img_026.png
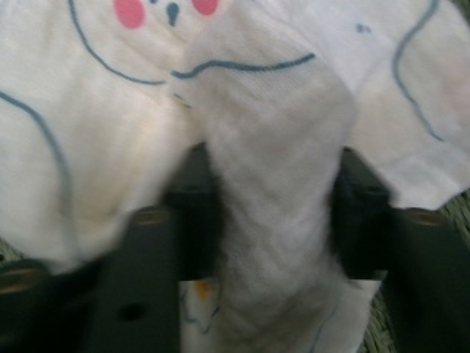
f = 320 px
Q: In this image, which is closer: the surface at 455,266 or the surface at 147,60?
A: Looks like the surface at 455,266.
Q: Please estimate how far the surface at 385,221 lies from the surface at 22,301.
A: I'd say 7.8cm.
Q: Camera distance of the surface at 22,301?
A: That's 5.6cm.
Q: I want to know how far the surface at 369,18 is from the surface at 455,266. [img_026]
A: About 7.6cm.
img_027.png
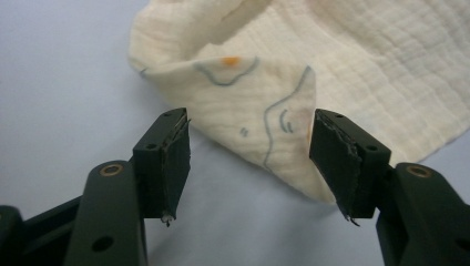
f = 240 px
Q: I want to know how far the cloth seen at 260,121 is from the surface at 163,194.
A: About 5.1cm apart.
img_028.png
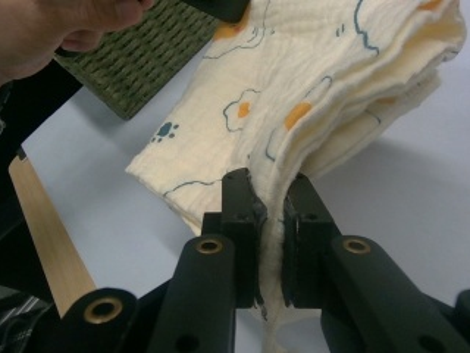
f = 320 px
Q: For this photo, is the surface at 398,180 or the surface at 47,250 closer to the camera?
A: The closer one is the surface at 398,180.
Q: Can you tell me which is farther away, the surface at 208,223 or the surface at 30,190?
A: The surface at 30,190, it's more distant.
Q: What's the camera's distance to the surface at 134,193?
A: It's 31.0cm away.
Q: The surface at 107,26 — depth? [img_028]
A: Roughly 19.6cm from the viewpoint.
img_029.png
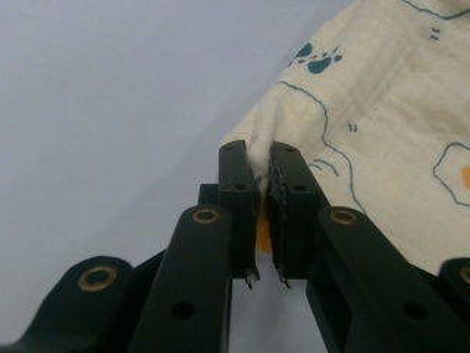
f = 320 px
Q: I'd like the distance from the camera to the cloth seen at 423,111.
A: Its depth is about 14.6cm.
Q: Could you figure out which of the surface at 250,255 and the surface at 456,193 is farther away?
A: The surface at 456,193 is the more distant one.
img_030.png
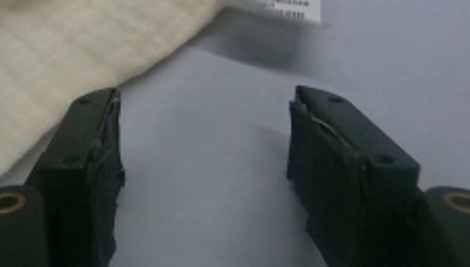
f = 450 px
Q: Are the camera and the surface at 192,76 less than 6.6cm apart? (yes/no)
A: no
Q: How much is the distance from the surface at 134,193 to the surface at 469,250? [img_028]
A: Estimated: 26.4cm.
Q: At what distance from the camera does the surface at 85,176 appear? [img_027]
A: Roughly 11.7cm.
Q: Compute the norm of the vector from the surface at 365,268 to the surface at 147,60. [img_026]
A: They're about 9.4cm apart.
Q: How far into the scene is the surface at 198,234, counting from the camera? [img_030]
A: 11.3cm or so.
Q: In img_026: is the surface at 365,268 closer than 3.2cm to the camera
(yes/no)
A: no
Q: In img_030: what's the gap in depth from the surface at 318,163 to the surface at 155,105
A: It's 4.0cm deeper.
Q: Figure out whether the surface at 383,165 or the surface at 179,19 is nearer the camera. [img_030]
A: The surface at 383,165 is closest.
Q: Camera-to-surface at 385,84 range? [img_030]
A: I'd estimate 13.3cm.
